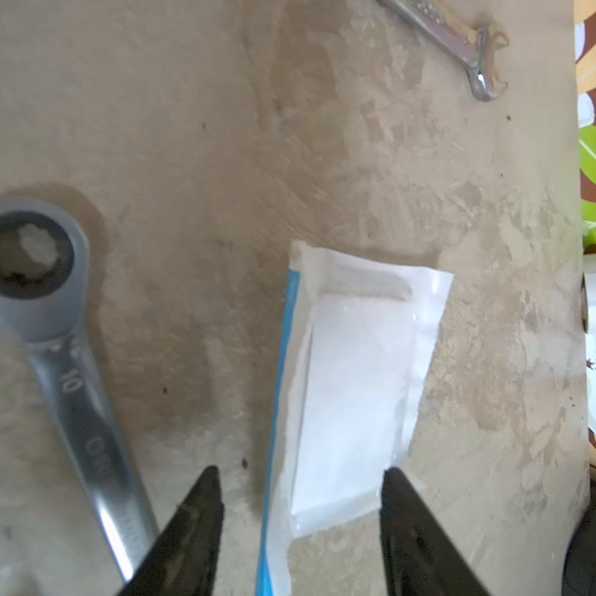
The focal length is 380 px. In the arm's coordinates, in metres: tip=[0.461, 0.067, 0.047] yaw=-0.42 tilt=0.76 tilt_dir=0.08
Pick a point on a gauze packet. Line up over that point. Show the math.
Gauze packet: pixel (354, 377)
Where the gripper would land: (242, 441)
Gap right in the image ≈ 0.045 m
Gap up in the image ≈ 0.009 m
Image right, in the arm's axes = (cos(yaw), sin(yaw)) = (cos(-0.42), sin(-0.42)) = (0.913, -0.408)
Image up, in the arm's axes = (-sin(yaw), cos(yaw)) = (0.408, 0.913)
Move = gap right × image right + gap up × image up = 0.045 × (0.913, -0.408) + 0.009 × (0.408, 0.913) = (0.045, -0.010) m
Target = tip + move = (0.461, 0.067) + (0.045, -0.010) = (0.506, 0.057) m
Length of the move = √(0.045² + (-0.010)²) = 0.046 m
Lined up to begin with (within 0.02 m)? 0.046 ≥ 0.02, so no
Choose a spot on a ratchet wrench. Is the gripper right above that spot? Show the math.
Ratchet wrench: pixel (42, 308)
Where the gripper would land: (242, 441)
Gap right in the image ≈ -0.049 m
Gap up in the image ≈ 0.047 m
Image right, in the arm's axes = (cos(yaw), sin(yaw)) = (cos(-0.42), sin(-0.42)) = (0.913, -0.408)
Image up, in the arm's axes = (-sin(yaw), cos(yaw)) = (0.408, 0.913)
Move = gap right × image right + gap up × image up = -0.049 × (0.913, -0.408) + 0.047 × (0.408, 0.913) = (-0.026, 0.063) m
Target = tip + move = (0.461, 0.067) + (-0.026, 0.063) = (0.435, 0.130) m
Length of the move = √((-0.026)² + 0.063²) = 0.068 m
Lined up (within 0.02 m)? 0.068 ≥ 0.02, so no
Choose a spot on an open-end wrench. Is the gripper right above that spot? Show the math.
Open-end wrench: pixel (425, 5)
Where the gripper would land: (242, 441)
Gap right in the image ≈ 0.079 m
Gap up in the image ≈ 0.139 m
Image right, in the arm's axes = (cos(yaw), sin(yaw)) = (cos(-0.42), sin(-0.42)) = (0.913, -0.408)
Image up, in the arm's axes = (-sin(yaw), cos(yaw)) = (0.408, 0.913)
Move = gap right × image right + gap up × image up = 0.079 × (0.913, -0.408) + 0.139 × (0.408, 0.913) = (0.129, 0.095) m
Target = tip + move = (0.461, 0.067) + (0.129, 0.095) = (0.590, 0.162) m
Length of the move = √(0.129² + 0.095²) = 0.160 m
Lined up (within 0.02 m)? 0.160 ≥ 0.02, so no
